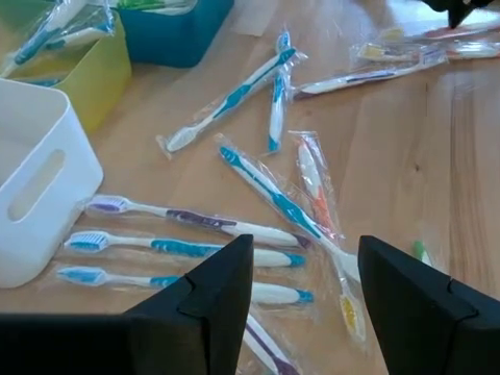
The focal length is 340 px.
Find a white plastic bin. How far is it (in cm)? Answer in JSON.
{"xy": [15, 120], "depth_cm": 29.3}
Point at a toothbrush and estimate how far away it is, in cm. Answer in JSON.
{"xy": [109, 204], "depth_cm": 27.8}
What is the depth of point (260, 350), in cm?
21.4
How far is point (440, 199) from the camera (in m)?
0.293
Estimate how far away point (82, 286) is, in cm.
24.8
